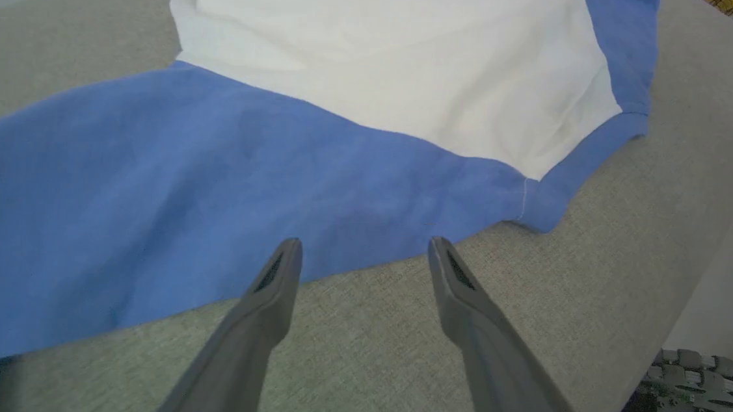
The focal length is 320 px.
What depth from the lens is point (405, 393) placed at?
12.9 cm

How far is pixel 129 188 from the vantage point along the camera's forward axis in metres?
0.150

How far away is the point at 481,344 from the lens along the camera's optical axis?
0.068 metres

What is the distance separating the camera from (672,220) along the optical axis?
7.19 inches

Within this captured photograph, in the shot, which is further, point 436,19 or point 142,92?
point 436,19

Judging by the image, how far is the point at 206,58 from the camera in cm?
19.7

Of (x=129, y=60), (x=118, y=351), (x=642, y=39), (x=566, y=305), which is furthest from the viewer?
(x=642, y=39)

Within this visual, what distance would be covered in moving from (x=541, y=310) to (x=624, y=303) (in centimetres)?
4.8

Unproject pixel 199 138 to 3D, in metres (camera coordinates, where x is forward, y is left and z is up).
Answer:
(0.167, 0.086, 0.035)

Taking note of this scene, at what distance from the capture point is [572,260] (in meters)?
0.164

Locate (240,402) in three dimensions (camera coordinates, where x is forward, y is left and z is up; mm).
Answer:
(63, 24, -38)

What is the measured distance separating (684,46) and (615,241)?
27.3 cm

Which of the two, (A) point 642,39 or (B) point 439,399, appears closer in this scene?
(B) point 439,399

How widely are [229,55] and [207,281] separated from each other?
5.52 inches

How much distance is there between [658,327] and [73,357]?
10.27 inches

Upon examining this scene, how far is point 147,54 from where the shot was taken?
0.200 metres

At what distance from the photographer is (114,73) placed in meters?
0.190

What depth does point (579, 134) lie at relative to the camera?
0.205m

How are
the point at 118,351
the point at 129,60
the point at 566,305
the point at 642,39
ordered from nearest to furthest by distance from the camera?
the point at 118,351 < the point at 566,305 < the point at 129,60 < the point at 642,39

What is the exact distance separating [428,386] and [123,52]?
257 mm

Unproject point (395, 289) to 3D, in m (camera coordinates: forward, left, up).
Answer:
(0.147, -0.013, -0.038)

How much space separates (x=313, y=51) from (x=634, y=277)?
0.740ft

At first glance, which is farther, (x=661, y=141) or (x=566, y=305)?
(x=661, y=141)
